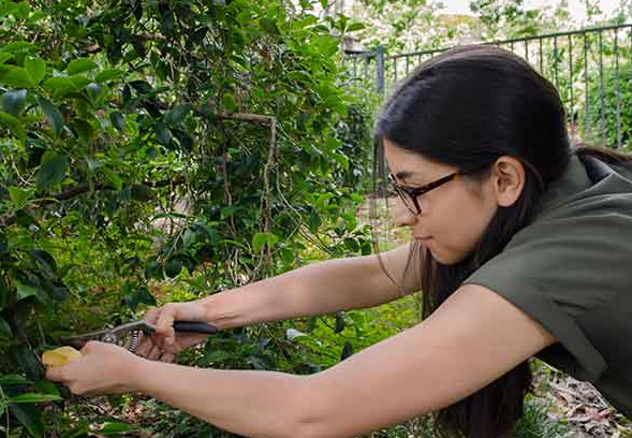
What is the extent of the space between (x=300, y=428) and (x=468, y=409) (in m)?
0.64

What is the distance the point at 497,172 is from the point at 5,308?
95 cm

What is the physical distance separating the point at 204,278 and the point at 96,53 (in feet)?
2.27

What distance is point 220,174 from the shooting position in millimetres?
2094

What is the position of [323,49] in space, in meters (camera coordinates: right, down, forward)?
(0.02, -0.49, 2.18)

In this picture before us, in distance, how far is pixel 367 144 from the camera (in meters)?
5.69

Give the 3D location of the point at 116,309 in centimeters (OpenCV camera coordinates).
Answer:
(-67, 31, 256)

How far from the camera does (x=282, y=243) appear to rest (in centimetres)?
200

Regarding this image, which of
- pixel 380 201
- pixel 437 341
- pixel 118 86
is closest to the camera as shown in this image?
pixel 437 341

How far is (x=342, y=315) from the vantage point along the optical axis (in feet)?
7.11

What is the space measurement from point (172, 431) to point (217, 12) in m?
1.53

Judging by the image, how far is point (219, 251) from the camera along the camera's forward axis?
6.53ft

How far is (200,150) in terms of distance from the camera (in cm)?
208

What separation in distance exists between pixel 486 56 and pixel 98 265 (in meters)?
2.05

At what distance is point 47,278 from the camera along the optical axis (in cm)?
146

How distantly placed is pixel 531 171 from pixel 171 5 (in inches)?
38.9

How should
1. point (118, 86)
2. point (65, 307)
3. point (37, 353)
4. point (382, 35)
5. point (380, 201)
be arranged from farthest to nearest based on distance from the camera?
point (382, 35) → point (380, 201) → point (65, 307) → point (118, 86) → point (37, 353)

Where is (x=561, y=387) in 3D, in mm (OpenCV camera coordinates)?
(1406, 961, 4227)

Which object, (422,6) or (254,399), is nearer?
(254,399)

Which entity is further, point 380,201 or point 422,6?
point 422,6

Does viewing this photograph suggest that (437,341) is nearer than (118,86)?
Yes

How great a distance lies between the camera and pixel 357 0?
49.0 feet

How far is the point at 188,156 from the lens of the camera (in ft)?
7.08
